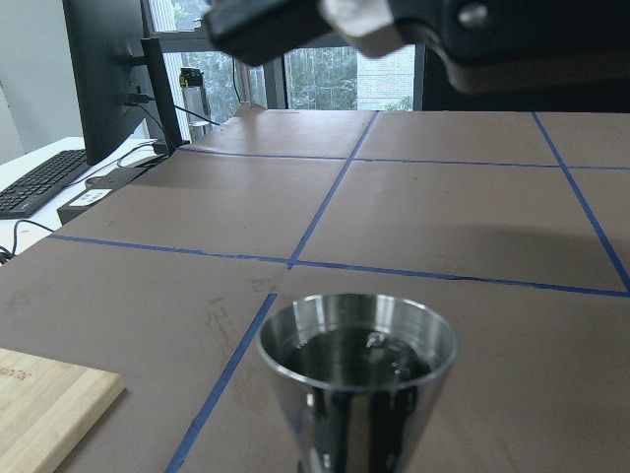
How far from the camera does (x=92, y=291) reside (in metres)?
0.569

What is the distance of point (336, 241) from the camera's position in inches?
25.39

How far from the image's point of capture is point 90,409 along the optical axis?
386mm

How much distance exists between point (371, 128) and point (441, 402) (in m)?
0.839

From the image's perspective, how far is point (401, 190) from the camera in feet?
2.578

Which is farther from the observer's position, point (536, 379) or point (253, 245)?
point (253, 245)

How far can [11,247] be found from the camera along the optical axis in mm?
891

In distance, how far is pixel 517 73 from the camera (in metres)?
0.085

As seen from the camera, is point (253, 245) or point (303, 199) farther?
point (303, 199)

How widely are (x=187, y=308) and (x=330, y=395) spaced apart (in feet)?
1.383

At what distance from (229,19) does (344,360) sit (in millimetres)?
133

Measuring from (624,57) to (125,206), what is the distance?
0.807 metres

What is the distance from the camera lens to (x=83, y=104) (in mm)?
839

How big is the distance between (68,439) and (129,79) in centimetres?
90.3

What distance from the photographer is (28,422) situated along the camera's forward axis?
0.375m

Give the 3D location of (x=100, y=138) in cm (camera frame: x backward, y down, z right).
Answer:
(-90.6, -19.9, -42.5)

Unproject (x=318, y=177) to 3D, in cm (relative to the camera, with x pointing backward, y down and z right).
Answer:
(-86.2, -11.5, 0.5)

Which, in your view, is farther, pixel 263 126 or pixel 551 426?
pixel 263 126

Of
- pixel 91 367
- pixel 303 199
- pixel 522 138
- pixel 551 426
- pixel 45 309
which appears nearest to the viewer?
pixel 551 426

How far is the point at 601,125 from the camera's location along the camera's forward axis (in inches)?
40.91

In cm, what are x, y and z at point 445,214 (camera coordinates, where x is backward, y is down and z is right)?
(-69.9, -3.8, 19.8)

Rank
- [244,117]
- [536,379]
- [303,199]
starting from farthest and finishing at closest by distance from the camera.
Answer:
[244,117]
[303,199]
[536,379]

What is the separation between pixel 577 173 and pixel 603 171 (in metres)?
0.049
